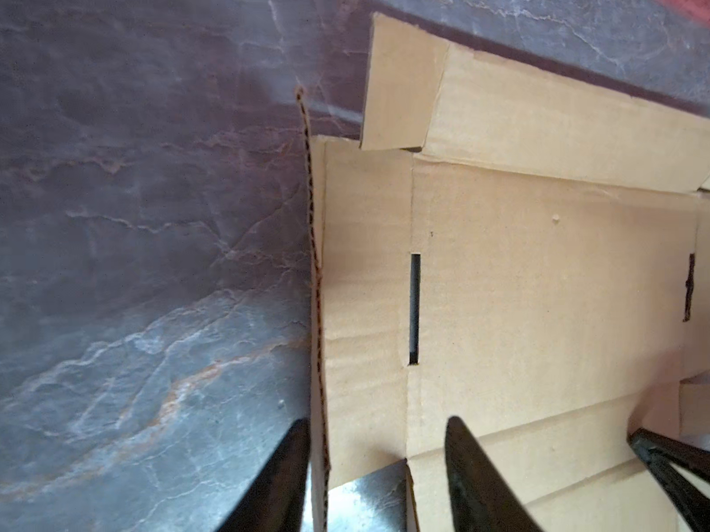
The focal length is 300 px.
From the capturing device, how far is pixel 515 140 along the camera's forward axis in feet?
0.53

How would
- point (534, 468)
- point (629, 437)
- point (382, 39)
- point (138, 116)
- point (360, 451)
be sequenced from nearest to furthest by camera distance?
point (382, 39) < point (138, 116) < point (360, 451) < point (534, 468) < point (629, 437)

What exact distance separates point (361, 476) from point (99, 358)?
13.1cm

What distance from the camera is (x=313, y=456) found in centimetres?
15.1

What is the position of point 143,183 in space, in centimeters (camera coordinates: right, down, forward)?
(-8.9, -3.3, 13.4)

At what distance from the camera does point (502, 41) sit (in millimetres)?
187

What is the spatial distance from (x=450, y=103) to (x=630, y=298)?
0.702ft

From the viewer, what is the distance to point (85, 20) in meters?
0.13

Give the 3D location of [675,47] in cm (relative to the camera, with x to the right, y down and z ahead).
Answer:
(28.6, -18.2, 24.4)

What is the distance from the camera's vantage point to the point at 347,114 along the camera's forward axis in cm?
15.8

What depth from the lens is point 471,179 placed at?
16.7cm

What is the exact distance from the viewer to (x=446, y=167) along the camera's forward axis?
0.16 meters

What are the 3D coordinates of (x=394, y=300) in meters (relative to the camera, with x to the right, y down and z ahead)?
(0.022, 0.017, 0.159)

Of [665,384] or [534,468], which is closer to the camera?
[534,468]

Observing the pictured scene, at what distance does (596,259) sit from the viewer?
20.7 cm

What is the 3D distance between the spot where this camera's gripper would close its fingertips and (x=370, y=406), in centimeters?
6.7

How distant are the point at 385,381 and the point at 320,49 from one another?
0.542 ft

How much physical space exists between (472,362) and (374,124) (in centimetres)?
13.7

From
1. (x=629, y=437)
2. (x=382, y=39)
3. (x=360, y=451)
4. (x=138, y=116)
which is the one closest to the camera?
(x=382, y=39)

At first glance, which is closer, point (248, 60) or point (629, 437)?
point (248, 60)

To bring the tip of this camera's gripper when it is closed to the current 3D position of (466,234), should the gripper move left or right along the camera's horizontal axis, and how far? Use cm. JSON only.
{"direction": "right", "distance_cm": 5.9}

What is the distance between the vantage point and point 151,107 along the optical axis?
0.13 metres

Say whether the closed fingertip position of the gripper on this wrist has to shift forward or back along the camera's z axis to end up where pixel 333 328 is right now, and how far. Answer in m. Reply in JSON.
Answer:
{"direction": "forward", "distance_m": 0.055}

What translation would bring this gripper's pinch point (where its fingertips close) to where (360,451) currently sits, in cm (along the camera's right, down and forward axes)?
(-0.3, 4.0, 6.3)

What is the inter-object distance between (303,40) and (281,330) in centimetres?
13.6

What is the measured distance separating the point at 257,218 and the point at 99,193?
0.06 meters

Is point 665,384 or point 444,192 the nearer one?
point 444,192
